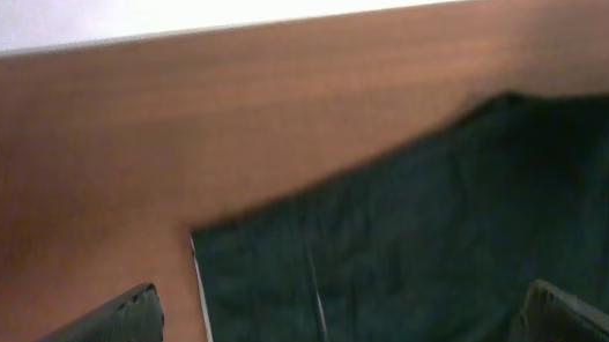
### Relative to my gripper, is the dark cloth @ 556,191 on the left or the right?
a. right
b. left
a

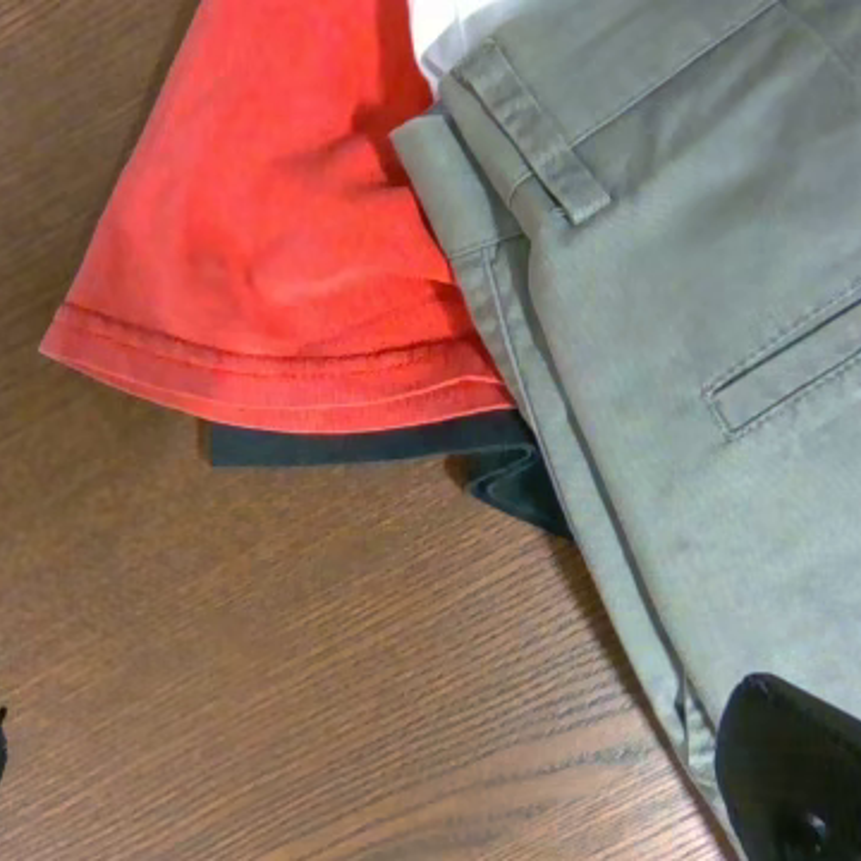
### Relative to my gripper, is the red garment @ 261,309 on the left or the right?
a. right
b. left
b

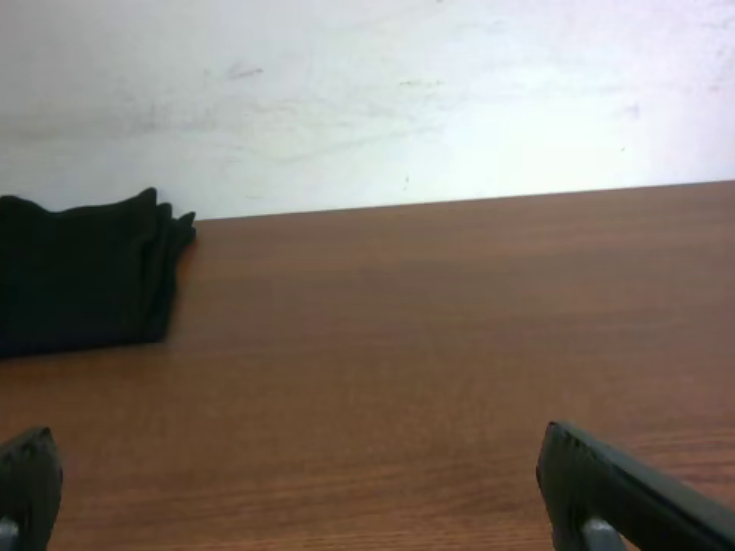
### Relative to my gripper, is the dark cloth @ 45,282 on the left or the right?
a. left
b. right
a

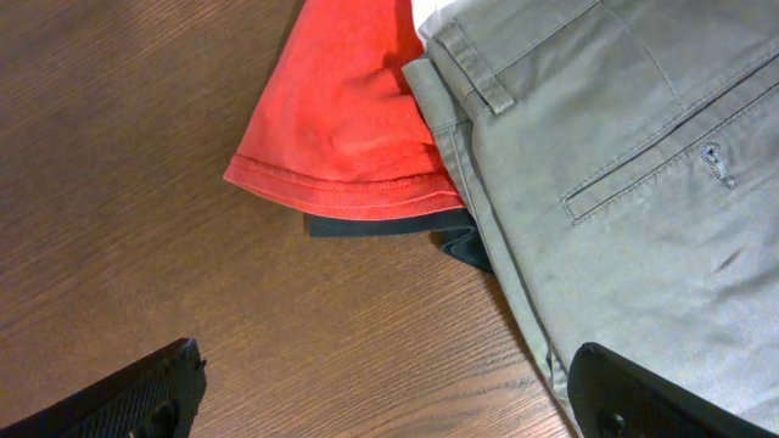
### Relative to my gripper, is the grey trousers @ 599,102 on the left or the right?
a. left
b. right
b

